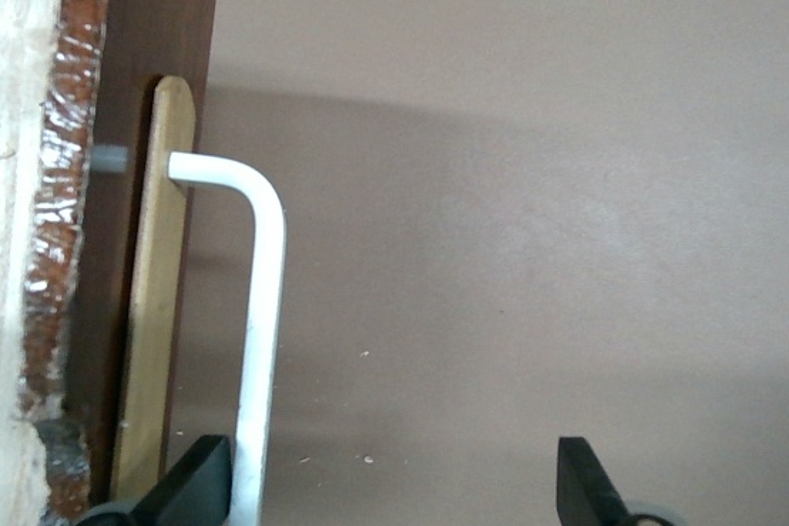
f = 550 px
wrist cam up-down from the gripper's centerline to the white U-shaped bar handle	87 millimeters up.
sideways alignment to the white U-shaped bar handle	51 millimeters left.
